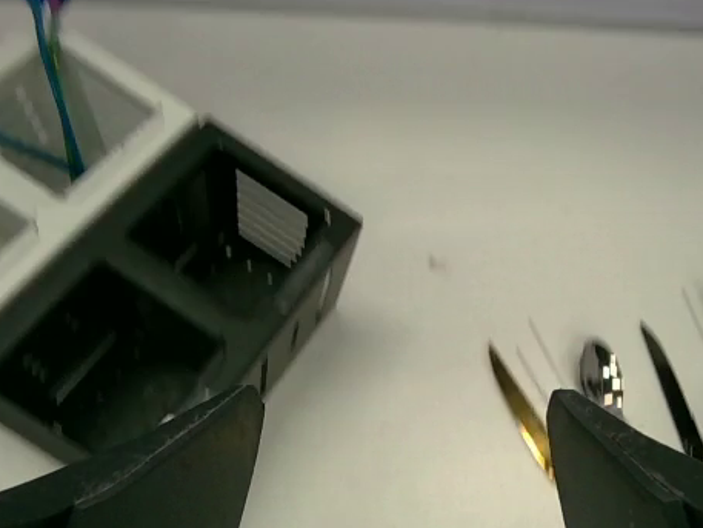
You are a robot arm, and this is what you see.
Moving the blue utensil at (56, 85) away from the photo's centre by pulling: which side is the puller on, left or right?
left
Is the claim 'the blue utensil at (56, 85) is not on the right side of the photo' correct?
yes
